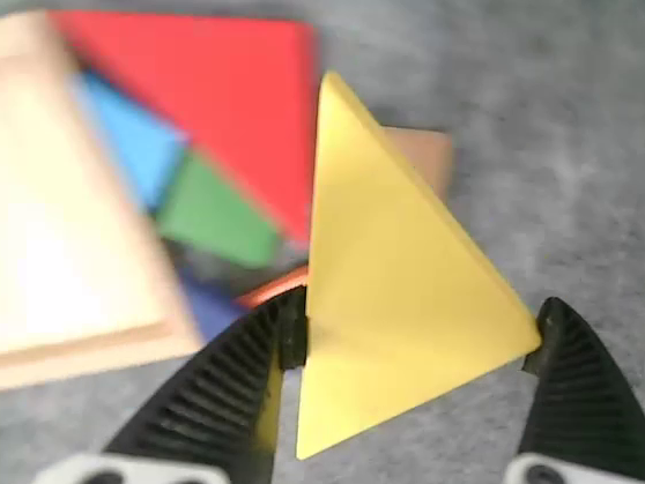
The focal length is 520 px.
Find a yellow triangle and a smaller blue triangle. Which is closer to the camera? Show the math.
Yellow triangle: pixel (414, 314), depth: about 11.2 cm
Smaller blue triangle: pixel (147, 146), depth: about 16.5 cm
Compare the depths: 11.2 < 16.5
Closer: yellow triangle
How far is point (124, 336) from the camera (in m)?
0.198
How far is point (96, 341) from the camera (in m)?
0.201
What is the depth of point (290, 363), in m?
0.107
